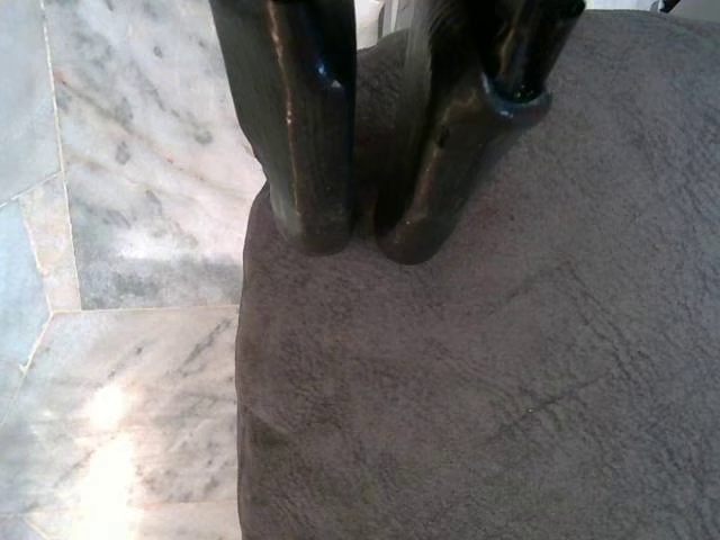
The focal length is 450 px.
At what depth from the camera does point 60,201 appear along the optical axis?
60.0 centimetres

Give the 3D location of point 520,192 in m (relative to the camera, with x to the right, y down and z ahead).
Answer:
(0.037, -0.017, 0.104)

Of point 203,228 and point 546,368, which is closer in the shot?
point 546,368

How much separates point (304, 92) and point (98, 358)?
2.329 feet

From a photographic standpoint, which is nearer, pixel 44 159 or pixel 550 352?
pixel 550 352

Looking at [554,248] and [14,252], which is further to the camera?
[14,252]

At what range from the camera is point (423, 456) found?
108 mm

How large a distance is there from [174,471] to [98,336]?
234 millimetres

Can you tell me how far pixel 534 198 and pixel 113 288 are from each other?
65.1cm

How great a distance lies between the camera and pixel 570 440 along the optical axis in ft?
0.35

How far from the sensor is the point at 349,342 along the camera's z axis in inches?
4.28

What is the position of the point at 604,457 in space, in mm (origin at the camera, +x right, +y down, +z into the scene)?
(58, 45, 105)

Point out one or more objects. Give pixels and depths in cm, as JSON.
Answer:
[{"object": "sofa seat", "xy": [506, 384], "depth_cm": 10.7}]

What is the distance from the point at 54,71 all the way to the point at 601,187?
69.9cm

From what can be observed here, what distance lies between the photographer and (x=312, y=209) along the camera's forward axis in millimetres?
72

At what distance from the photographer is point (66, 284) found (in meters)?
0.62

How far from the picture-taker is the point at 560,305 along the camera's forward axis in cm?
10.5

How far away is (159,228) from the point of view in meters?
0.61
